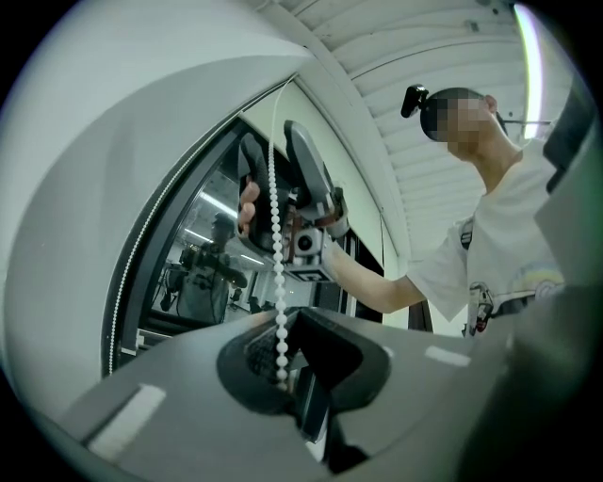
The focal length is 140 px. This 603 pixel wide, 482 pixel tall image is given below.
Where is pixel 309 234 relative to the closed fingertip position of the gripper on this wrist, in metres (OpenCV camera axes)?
(0.004, -0.057, 0.047)

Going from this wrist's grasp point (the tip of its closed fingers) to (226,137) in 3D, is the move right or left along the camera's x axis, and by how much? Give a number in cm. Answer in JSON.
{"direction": "left", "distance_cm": 21.7}

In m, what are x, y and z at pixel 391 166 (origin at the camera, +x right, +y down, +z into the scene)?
(1.016, -0.798, 1.306)

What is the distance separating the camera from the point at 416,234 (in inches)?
89.33

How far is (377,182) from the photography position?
1.289 m

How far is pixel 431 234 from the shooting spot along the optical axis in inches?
83.85

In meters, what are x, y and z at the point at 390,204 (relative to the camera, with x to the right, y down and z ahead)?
(1.115, -0.412, 1.539)

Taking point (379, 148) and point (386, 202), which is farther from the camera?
point (386, 202)

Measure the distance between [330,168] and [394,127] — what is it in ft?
3.176

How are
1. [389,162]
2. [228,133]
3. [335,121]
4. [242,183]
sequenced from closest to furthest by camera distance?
[242,183] → [228,133] → [335,121] → [389,162]

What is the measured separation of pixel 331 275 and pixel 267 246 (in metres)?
0.085

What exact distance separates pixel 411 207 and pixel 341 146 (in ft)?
5.138

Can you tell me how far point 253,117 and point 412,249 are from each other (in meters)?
3.662

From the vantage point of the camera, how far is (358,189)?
1.075 m

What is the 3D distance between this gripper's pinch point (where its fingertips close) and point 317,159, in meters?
0.131

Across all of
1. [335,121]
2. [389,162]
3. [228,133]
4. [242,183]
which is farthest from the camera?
[389,162]

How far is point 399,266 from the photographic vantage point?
2.488m

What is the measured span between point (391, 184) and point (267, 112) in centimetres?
150.6

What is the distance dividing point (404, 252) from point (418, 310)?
1179mm

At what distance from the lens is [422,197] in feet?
5.048

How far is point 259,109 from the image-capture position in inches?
15.31

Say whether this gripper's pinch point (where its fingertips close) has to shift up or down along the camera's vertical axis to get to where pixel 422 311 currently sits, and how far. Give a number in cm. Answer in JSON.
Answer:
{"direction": "down", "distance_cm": 127.2}

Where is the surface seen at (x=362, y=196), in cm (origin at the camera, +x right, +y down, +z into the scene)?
(53.9, -36.2, 113.1)

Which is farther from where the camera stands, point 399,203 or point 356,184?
point 399,203

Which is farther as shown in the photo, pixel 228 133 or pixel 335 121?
pixel 335 121

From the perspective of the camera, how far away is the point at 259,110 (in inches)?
15.26

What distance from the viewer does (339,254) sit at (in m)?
0.234
